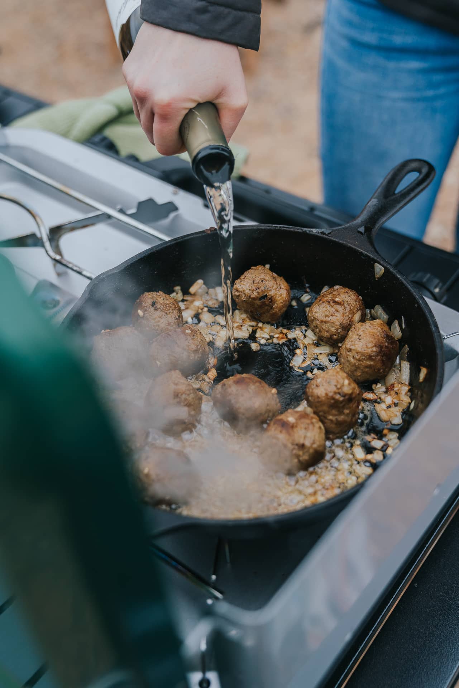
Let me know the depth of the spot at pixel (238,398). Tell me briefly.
49.4 cm.

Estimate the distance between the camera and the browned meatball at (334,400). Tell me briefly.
It's roughly 48.6 cm from the lens.

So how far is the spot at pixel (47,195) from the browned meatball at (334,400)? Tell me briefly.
~38.1 cm

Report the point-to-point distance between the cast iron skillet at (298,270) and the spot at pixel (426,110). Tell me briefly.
I'd say 25.7 cm.

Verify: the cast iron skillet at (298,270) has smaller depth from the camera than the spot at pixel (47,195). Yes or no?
Yes.

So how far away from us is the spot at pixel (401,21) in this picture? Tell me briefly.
70.1 cm from the camera.

